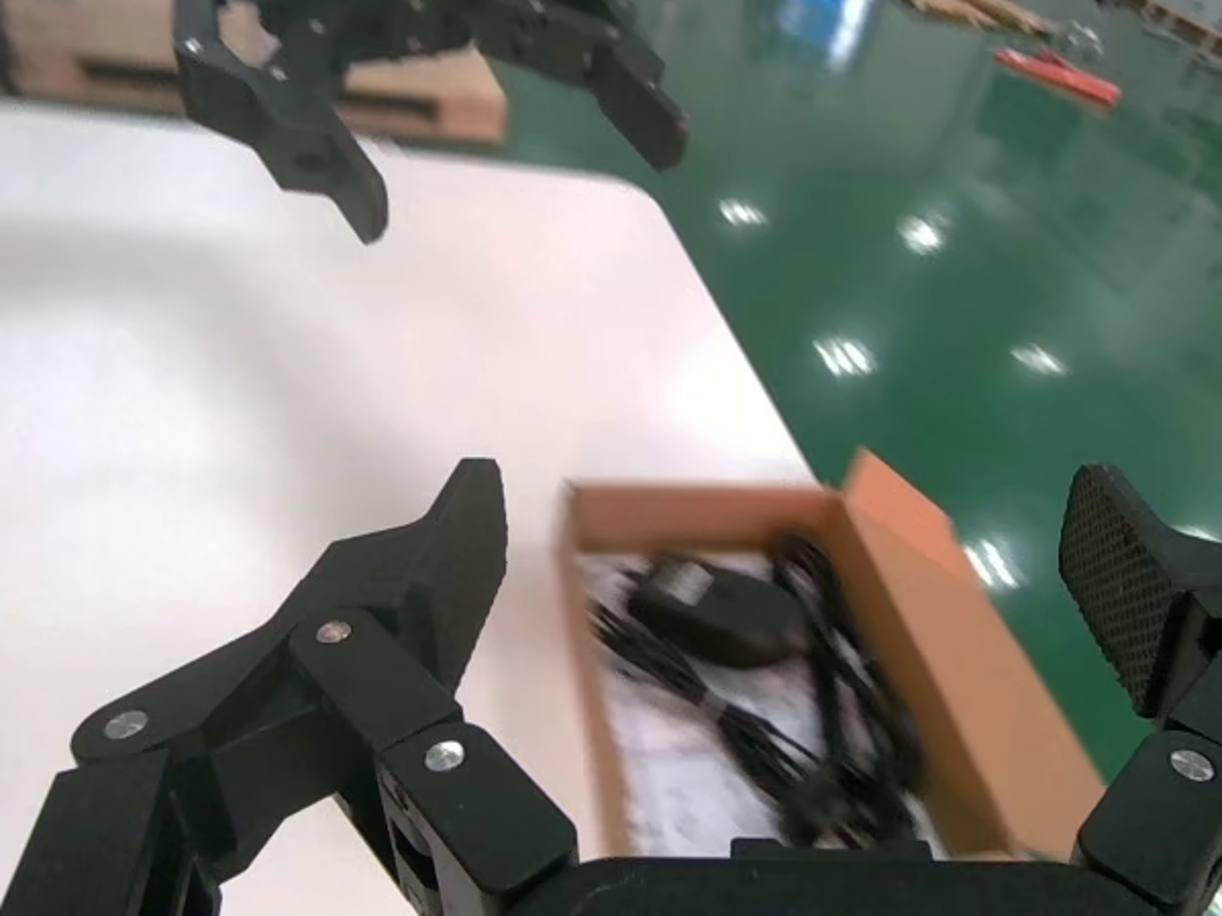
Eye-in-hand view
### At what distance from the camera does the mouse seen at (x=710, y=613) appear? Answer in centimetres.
48 centimetres

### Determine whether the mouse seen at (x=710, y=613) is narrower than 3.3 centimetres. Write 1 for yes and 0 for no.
0

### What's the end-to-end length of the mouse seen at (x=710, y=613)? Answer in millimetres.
103 millimetres

